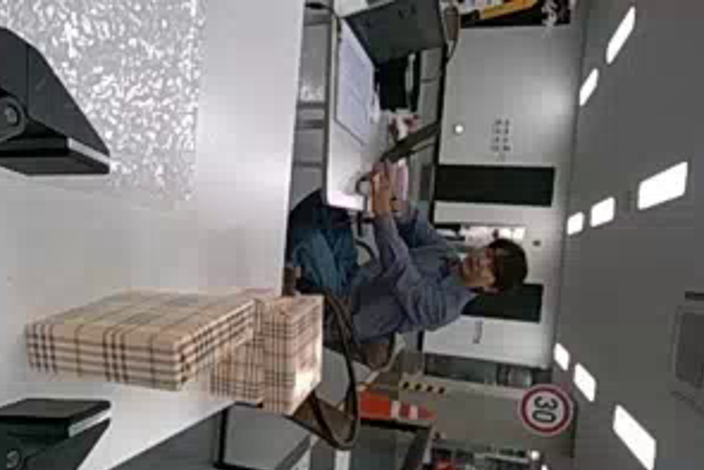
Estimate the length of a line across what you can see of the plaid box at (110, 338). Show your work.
Actual span ≈ 13.3 cm
Opposite edges: (27, 336), (246, 342)
Apparent span = √((246 − 27)² + (342 − 336)²) = 219 px
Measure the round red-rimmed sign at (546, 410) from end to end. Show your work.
Actual span ≈ 46.0 cm
Opposite edges: (546, 385), (546, 435)
Apparent span = 435 − 385 = 50 px
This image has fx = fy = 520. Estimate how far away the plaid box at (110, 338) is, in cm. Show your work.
Distance from the camera = focal length × actual span / apparent span = 520 × 13.3 / 219 = 31.6 cm
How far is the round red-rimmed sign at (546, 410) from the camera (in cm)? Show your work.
Distance from the camera = focal length × actual span / apparent span = 520 × 46.0 / 50 = 478.4 cm
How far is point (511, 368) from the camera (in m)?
10.333
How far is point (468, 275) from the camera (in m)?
2.000
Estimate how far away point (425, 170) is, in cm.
1063.1
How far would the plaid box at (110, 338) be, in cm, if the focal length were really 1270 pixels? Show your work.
Distance from the camera = focal length × actual span / apparent span = 1270 × 13.3 / 219 = 77.1 cm
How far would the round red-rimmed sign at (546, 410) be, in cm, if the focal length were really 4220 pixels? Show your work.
Distance from the camera = focal length × actual span / apparent span = 4220 × 46.0 / 50 = 3882.4 cm
